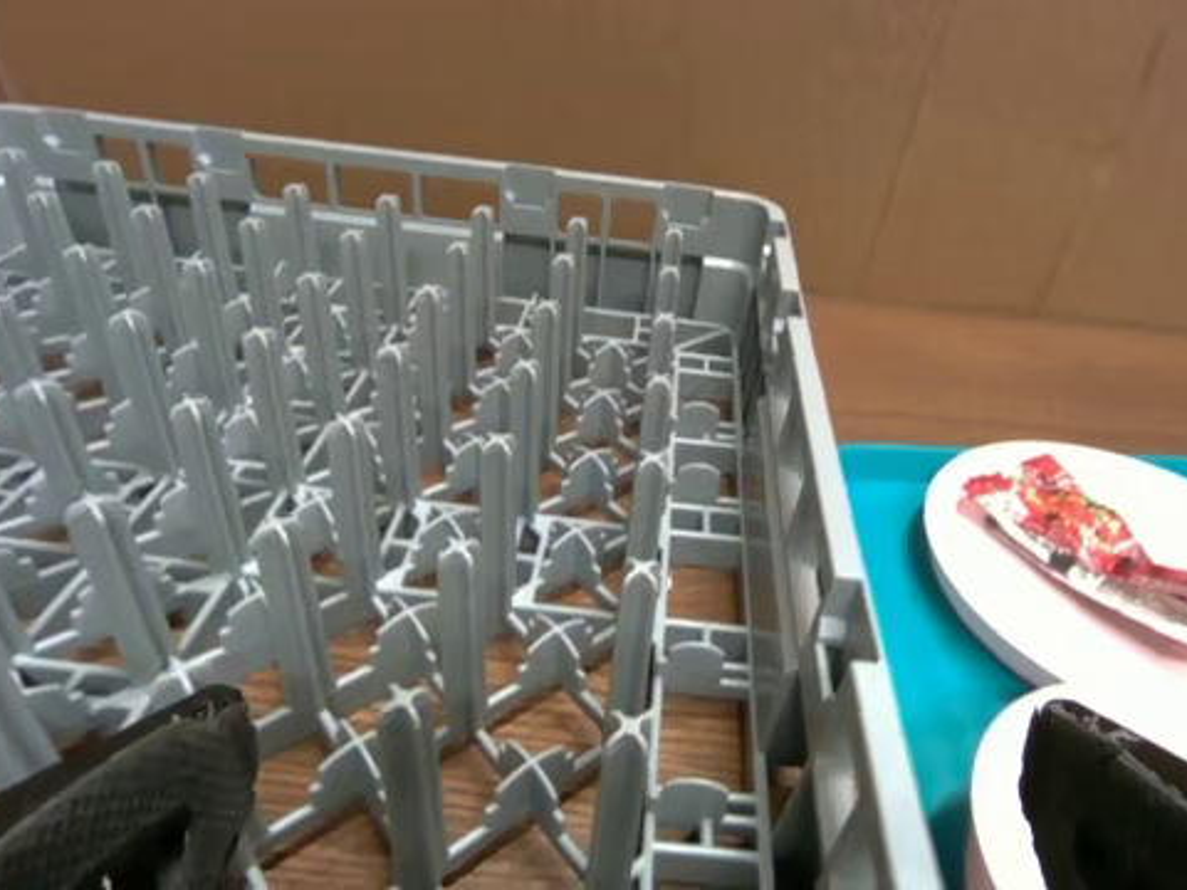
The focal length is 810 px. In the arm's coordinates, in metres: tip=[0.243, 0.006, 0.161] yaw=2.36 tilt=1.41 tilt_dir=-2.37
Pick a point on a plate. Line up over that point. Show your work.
Plate: pixel (1067, 644)
Where the gripper would land: below the picture
Gap right in the picture ≈ 0.196 m
Gap up in the picture ≈ 0.166 m
Picture right, in the arm's axes = (cos(yaw), sin(yaw)) = (cos(2.36), sin(2.36)) = (-0.710, 0.704)
Picture up, in the arm's axes = (-sin(yaw), cos(yaw)) = (-0.704, -0.710)
Move = gap right × picture right + gap up × picture up = 0.196 × (-0.710, 0.704) + 0.166 × (-0.704, -0.710) = (-0.256, 0.020) m
Target = tip + move = (0.243, 0.006) + (-0.256, 0.020) = (-0.013, 0.026) m
Distance to move = √((-0.256)² + 0.020²) = 0.257 m
Lined up already (within 0.02 m)? 0.257 ≥ 0.02, so no
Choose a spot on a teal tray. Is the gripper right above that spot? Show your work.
Teal tray: pixel (955, 683)
Where the gripper would land: below the picture
Gap right in the picture ≈ 0.146 m
Gap up in the picture ≈ 0.149 m
Picture right, in the arm's axes = (cos(yaw), sin(yaw)) = (cos(2.36), sin(2.36)) = (-0.710, 0.704)
Picture up, in the arm's axes = (-sin(yaw), cos(yaw)) = (-0.704, -0.710)
Move = gap right × picture right + gap up × picture up = 0.146 × (-0.710, 0.704) + 0.149 × (-0.704, -0.710) = (-0.209, -0.003) m
Target = tip + move = (0.243, 0.006) + (-0.209, -0.003) = (0.034, 0.003) m
Distance to move = √((-0.209)² + (-0.003)²) = 0.209 m
Lined up (within 0.02 m)? 0.209 ≥ 0.02, so no
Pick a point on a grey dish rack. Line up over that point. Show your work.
Grey dish rack: pixel (199, 344)
Where the gripper would land: below the picture
Gap right in the picture ≈ -0.203 m
Gap up in the picture ≈ 0.287 m
Picture right, in the arm's axes = (cos(yaw), sin(yaw)) = (cos(2.36), sin(2.36)) = (-0.710, 0.704)
Picture up, in the arm's axes = (-sin(yaw), cos(yaw)) = (-0.704, -0.710)
Move = gap right × picture right + gap up × picture up = -0.203 × (-0.710, 0.704) + 0.287 × (-0.704, -0.710) = (-0.058, -0.347) m
Target = tip + move = (0.243, 0.006) + (-0.058, -0.347) = (0.185, -0.341) m
Distance to move = √((-0.058)² + (-0.347)²) = 0.352 m
Lined up already (within 0.02 m)? 0.352 ≥ 0.02, so no
